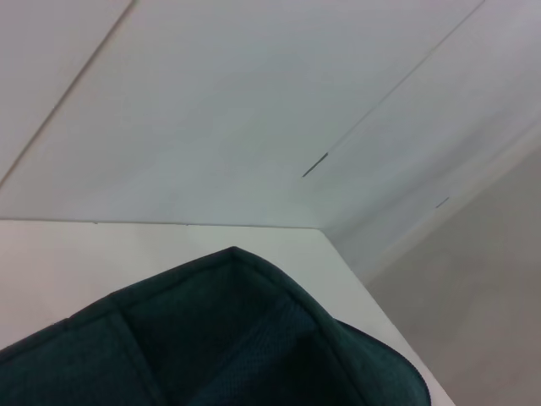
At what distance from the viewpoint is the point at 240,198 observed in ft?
1.973

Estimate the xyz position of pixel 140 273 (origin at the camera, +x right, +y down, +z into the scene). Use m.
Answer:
(-0.113, 0.062, 0.471)

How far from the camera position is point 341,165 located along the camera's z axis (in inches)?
27.29

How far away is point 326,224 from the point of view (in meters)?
0.883

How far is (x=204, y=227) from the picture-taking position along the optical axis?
608 mm

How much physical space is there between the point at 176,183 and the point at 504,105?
0.652 m

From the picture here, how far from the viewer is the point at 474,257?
1530mm

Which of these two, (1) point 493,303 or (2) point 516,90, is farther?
(1) point 493,303

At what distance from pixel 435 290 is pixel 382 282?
0.529 feet

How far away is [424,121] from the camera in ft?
2.411

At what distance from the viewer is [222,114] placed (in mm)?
442

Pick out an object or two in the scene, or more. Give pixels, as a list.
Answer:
- bag (212, 339)

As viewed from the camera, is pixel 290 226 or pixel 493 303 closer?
pixel 290 226

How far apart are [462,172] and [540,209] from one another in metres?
0.471

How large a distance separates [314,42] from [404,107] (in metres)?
0.261

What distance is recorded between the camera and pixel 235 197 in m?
0.592

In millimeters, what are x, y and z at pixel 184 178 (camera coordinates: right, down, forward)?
(-77, -26, 494)

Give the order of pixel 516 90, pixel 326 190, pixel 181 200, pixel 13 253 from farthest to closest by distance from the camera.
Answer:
pixel 516 90 > pixel 326 190 > pixel 181 200 > pixel 13 253
